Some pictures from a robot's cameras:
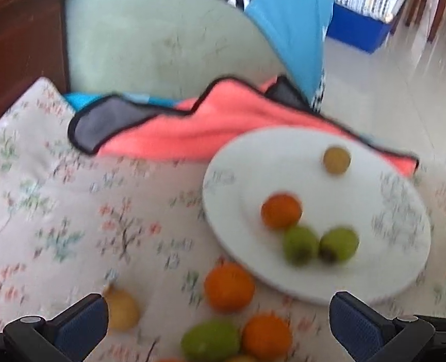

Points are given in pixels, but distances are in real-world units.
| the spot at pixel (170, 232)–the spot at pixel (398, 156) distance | 9.9 in |
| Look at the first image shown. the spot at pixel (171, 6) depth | 15.8 in |
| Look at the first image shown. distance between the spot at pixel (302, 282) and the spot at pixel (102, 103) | 10.1 in |
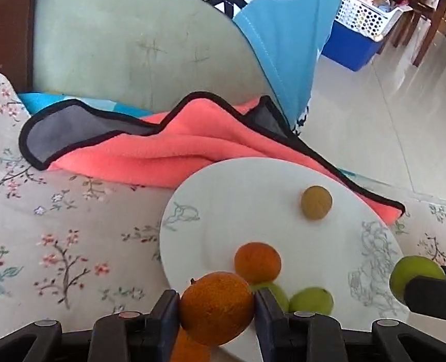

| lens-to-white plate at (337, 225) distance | 12.9 in |
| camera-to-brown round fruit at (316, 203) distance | 12.4 in |
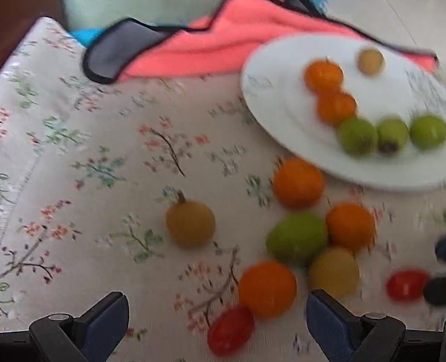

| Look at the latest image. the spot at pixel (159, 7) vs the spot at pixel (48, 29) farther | The spot at pixel (159, 7) |
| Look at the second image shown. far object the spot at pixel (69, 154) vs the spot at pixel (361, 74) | The spot at pixel (361, 74) |
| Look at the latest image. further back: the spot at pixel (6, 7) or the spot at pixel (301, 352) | The spot at pixel (6, 7) |
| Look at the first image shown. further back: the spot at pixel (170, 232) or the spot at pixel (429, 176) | The spot at pixel (429, 176) |
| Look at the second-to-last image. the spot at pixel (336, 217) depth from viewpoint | 13.1 in |
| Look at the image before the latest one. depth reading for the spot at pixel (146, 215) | 11.7 in |
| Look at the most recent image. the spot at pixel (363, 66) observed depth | 13.4 in |
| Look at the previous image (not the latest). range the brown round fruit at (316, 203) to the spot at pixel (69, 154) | 8.2 in |
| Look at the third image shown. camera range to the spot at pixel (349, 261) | 7.7 in |
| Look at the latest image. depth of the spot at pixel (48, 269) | 8.1 in |
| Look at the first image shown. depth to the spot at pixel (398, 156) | 14.9 in |
